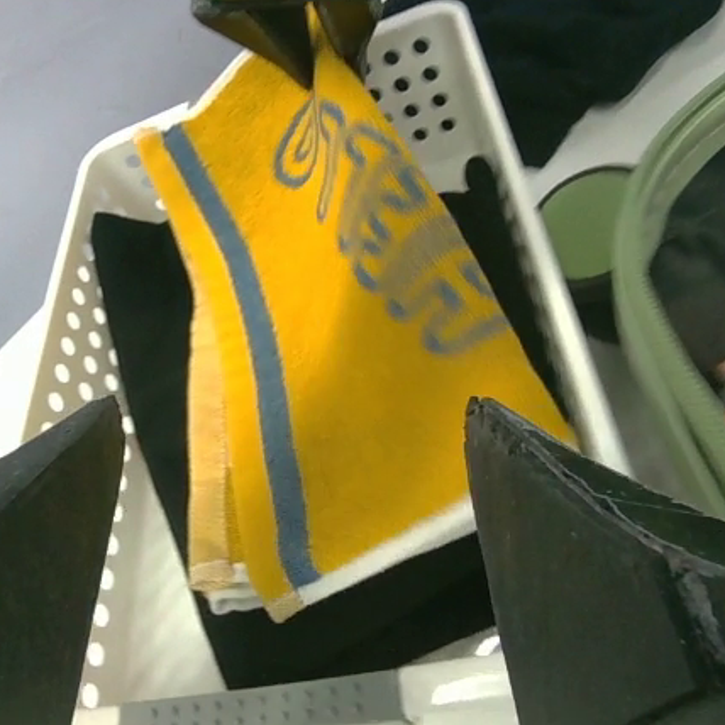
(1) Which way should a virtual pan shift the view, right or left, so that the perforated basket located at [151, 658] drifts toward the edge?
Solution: right
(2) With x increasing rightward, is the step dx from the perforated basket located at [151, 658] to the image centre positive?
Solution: yes
